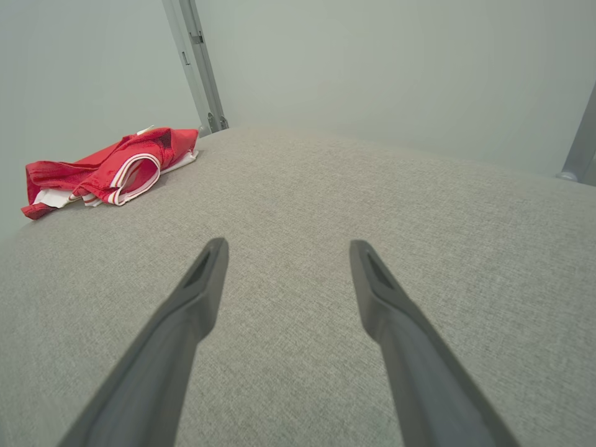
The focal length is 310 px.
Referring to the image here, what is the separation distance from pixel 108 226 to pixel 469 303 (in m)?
0.36

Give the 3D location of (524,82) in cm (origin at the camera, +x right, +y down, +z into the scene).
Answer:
(37.2, -23.3, 51.7)

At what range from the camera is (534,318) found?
0.18 m

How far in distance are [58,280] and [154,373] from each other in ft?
1.02

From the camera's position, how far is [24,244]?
1.180 feet

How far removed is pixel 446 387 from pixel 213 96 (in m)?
1.13

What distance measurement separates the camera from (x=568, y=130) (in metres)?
0.52

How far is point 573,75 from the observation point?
474 mm

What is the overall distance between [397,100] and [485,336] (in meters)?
0.60

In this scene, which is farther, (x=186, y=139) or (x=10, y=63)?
(x=10, y=63)

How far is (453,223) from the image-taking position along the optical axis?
0.26 metres

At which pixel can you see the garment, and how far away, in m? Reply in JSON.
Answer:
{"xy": [110, 167], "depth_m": 0.385}

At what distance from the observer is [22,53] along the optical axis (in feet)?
1.99

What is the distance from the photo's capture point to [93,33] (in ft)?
2.27

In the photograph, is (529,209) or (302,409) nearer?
(302,409)

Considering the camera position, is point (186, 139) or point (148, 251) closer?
point (148, 251)

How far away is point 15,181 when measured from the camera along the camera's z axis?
664mm

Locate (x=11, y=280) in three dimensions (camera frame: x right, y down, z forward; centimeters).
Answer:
(-31.9, 6.4, 31.2)
